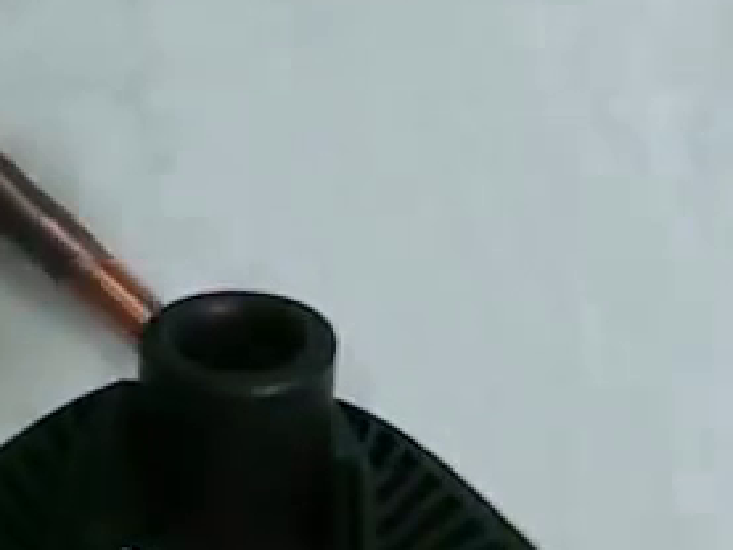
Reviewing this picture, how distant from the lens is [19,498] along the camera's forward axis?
11.1 centimetres

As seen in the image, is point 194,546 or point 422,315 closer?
point 194,546

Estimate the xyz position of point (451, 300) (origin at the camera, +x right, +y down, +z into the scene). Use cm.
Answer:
(1.4, 0.4, 20.2)

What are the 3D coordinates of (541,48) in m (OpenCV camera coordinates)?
(0.030, -0.039, 0.208)

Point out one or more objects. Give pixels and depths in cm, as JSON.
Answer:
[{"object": "black sleeve", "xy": [242, 477], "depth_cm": 12.1}]

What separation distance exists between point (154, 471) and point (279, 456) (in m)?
0.01

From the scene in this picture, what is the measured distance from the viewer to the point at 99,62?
200 mm

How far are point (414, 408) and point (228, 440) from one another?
0.273 ft

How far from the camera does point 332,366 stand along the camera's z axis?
0.12m

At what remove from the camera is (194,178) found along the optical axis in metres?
0.20

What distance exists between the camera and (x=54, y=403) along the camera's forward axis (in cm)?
19.3

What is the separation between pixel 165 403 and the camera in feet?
0.40

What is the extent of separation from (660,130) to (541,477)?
0.06 m

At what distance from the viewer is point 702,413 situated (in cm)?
20.4

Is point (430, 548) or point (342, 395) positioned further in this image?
point (342, 395)

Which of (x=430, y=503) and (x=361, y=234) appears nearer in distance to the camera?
(x=430, y=503)

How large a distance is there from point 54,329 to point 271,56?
5.9 cm

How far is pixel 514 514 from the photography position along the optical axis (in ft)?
0.65
